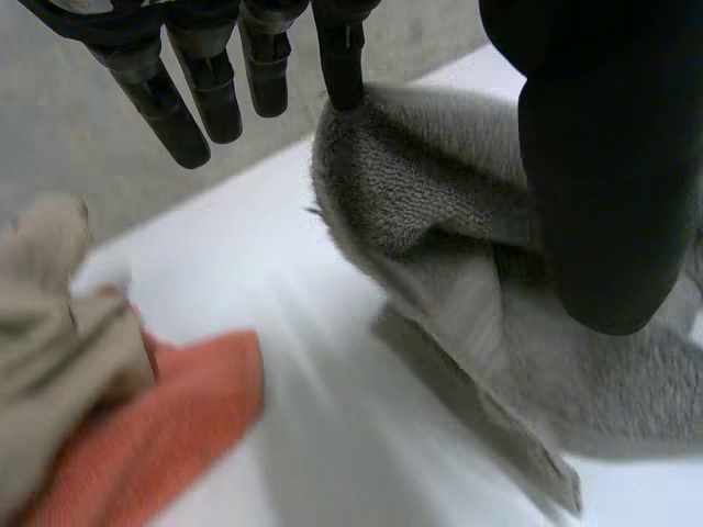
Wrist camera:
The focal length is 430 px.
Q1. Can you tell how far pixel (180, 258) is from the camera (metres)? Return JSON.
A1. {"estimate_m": 0.516}

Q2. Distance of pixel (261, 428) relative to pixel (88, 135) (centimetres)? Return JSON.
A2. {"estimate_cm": 49.2}

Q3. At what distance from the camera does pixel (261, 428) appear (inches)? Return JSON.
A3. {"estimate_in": 11.1}

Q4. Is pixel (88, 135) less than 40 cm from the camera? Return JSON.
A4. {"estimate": false}

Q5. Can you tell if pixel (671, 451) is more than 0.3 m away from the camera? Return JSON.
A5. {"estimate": false}

